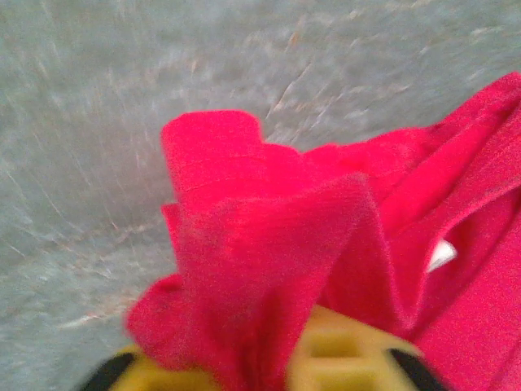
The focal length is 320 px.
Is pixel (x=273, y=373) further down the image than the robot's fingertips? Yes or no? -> yes
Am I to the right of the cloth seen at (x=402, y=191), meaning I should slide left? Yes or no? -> no
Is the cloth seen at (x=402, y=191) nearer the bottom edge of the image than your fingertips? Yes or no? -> no
